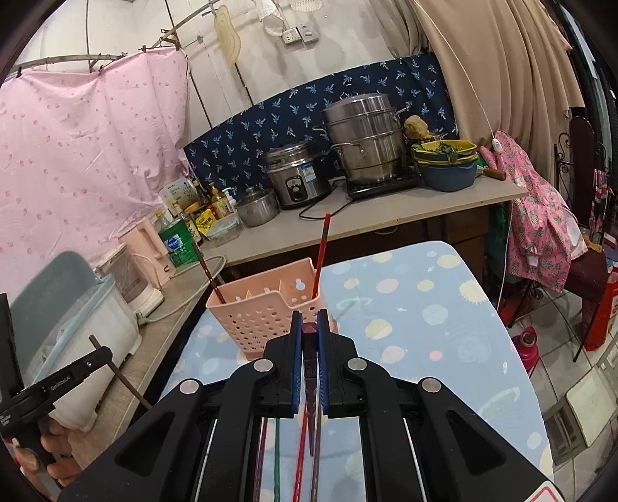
Now find how far the surface at (185, 90) is from the surface at (355, 170).
a) 770 millimetres b) 1137 millimetres
b
Of the surface at (185, 90) and the surface at (241, 295), which sits deeper in the scene?
a) the surface at (185, 90) b) the surface at (241, 295)
a
When you look at this picture and think about how far things are from the camera, which would you say is nearer, the surface at (355, 170) or the surface at (216, 322)?
a) the surface at (355, 170) b) the surface at (216, 322)
b
how far is it the surface at (433, 116) to the surface at (258, 309)
a) 1093 millimetres b) 541 millimetres
a
Which one is closer to the lens, the surface at (433, 116) or the surface at (352, 452), in this image?
a) the surface at (433, 116) b) the surface at (352, 452)
b
how far the surface at (241, 295) from the surface at (216, 322)
a) 212 millimetres b) 83 millimetres c) 338 millimetres d) 133 millimetres
a
What distance is the surface at (258, 309) from the camera at?
a) 357 millimetres b) 232 millimetres c) 844 millimetres d) 549 millimetres
a
